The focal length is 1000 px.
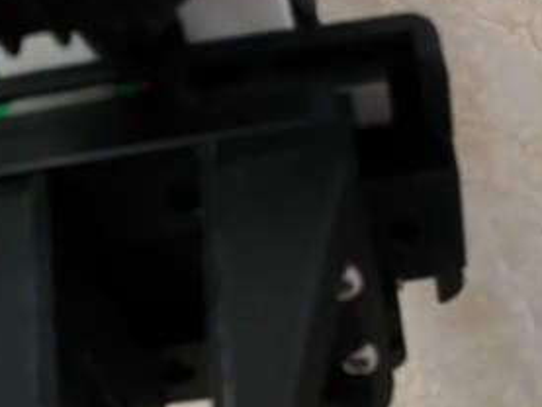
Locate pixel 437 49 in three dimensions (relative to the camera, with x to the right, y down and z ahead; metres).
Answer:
(0.027, -0.025, 0.161)

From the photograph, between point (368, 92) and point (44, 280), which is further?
point (368, 92)

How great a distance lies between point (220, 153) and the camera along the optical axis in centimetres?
14.6

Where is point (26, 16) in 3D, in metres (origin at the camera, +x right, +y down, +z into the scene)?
(-0.032, -0.024, 0.127)

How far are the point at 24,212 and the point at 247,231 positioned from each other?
34mm

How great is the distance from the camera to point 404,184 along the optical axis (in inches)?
6.70

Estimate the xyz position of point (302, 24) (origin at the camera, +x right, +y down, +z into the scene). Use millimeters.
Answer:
(6, -36, 201)

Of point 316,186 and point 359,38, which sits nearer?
point 316,186

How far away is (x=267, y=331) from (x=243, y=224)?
0.016 m

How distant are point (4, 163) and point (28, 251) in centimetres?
1.7

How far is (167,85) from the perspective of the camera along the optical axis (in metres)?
0.162

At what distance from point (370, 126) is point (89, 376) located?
62 millimetres

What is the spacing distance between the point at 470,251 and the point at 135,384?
335mm

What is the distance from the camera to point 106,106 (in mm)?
161

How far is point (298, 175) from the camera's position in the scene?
14.3cm

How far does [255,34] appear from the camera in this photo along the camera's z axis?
0.554 feet

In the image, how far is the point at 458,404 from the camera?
43.0 centimetres

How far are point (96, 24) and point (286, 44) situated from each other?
0.045m

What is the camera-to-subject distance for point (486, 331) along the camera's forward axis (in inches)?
17.76

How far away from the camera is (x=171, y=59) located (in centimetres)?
16.8
